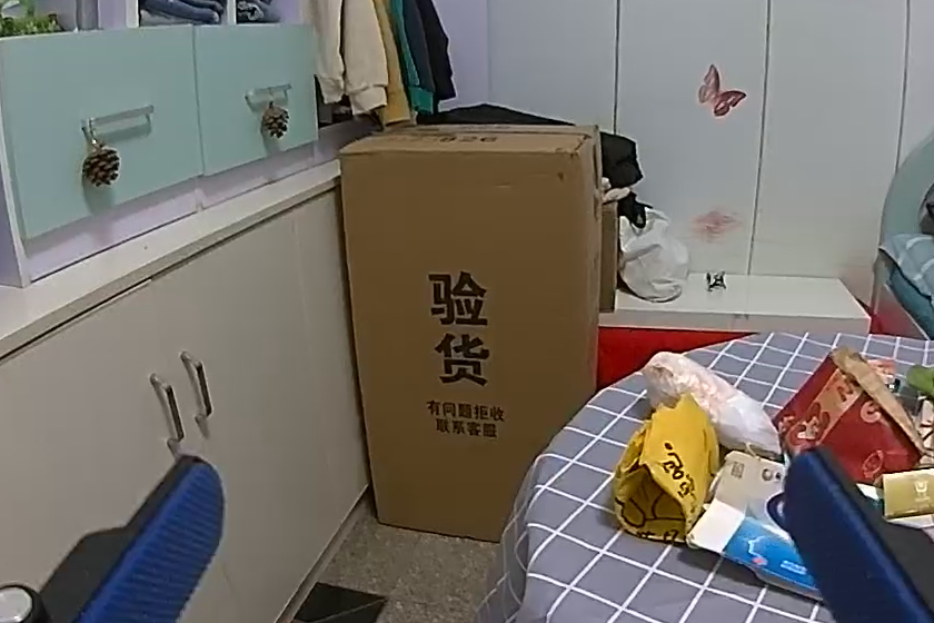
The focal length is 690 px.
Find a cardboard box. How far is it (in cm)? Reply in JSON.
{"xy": [473, 231], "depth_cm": 115.2}
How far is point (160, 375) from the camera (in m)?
0.766
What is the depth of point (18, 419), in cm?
53.7
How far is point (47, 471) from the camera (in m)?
0.570
